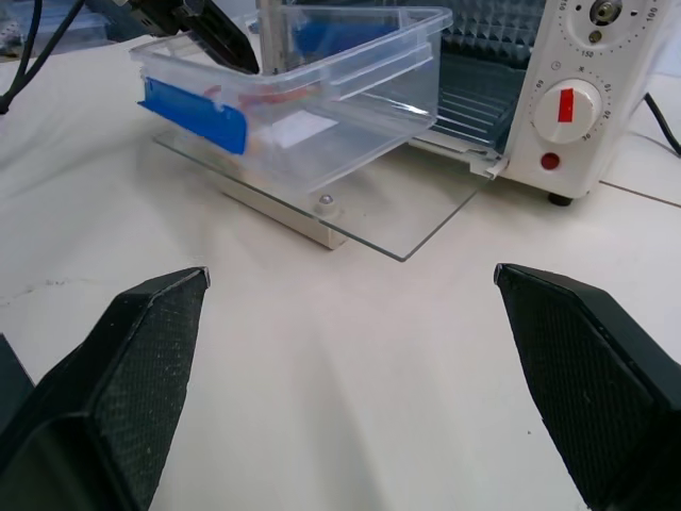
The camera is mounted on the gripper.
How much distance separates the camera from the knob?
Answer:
Estimated at 26.2 cm.
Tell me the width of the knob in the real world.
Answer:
Close to 3.5 cm.
